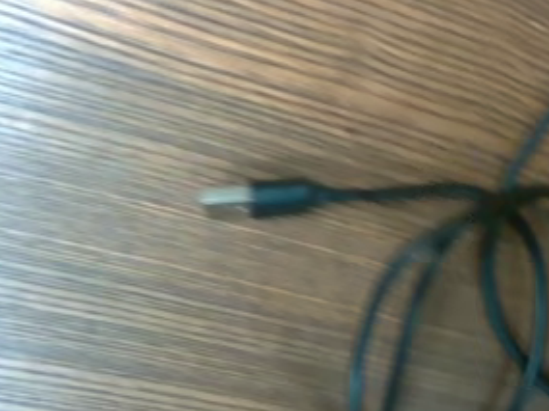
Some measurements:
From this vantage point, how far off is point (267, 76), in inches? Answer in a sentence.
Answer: The depth of point (267, 76) is 6.9 in.
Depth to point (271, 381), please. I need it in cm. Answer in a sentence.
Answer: The z-distance from the camera to point (271, 381) is 18.4 cm.
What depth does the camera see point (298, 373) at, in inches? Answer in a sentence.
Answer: Point (298, 373) is at a depth of 7.3 in.
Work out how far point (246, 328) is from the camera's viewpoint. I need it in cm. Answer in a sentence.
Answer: The distance between the lens and point (246, 328) is 18.2 cm.
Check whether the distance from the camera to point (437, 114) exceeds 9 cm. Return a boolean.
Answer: true
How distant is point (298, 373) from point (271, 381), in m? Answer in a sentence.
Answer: The 3D distance between point (271, 381) and point (298, 373) comes to 0.008 m.
